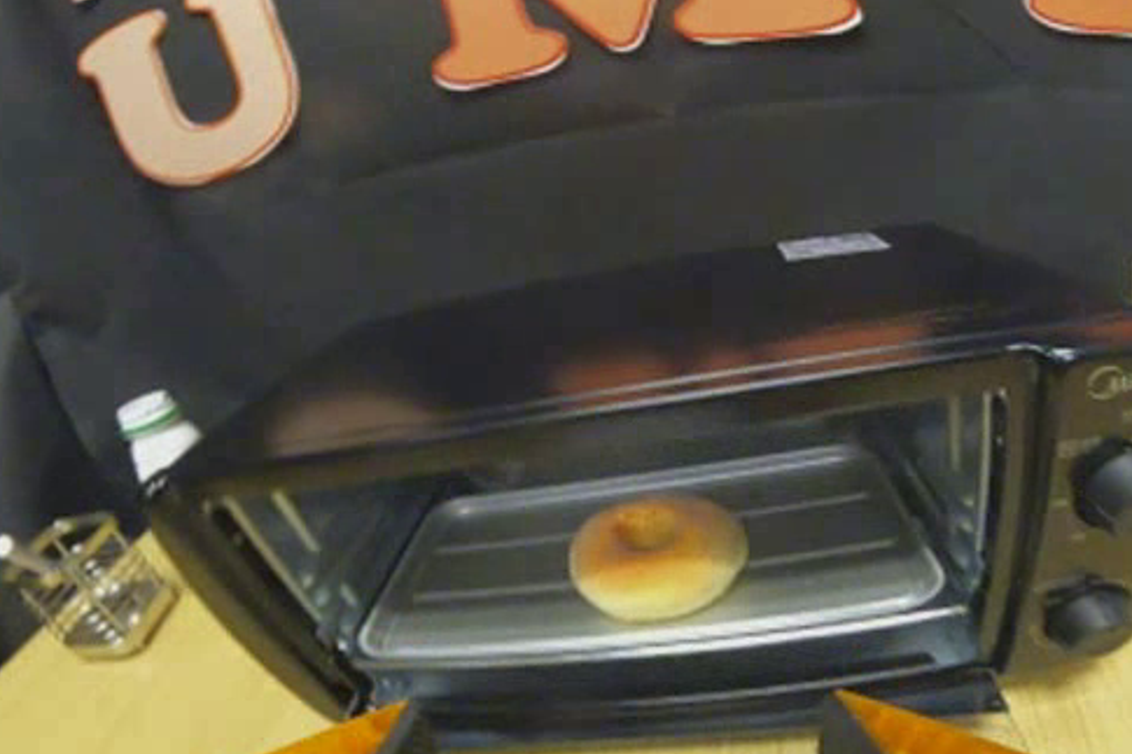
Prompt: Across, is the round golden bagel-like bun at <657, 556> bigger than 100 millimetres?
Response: No

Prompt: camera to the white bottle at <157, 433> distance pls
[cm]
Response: 39.6 centimetres

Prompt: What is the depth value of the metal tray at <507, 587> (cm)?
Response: 33.2 centimetres

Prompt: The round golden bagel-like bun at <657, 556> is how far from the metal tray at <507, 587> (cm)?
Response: 7.5 centimetres

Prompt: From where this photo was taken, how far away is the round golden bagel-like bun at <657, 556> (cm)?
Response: 30.0 centimetres

